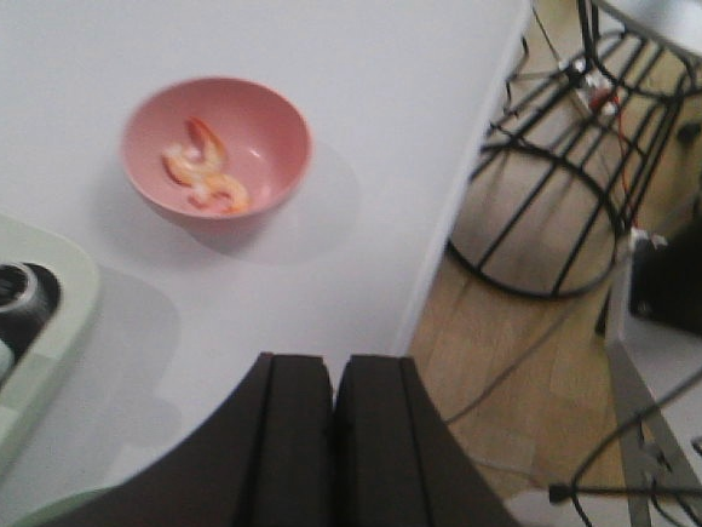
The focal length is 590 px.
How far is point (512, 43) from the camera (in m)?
0.617
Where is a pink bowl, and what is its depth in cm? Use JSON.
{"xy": [262, 130], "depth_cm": 46.6}
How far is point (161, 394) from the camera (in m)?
0.383
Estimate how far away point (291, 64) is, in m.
0.556
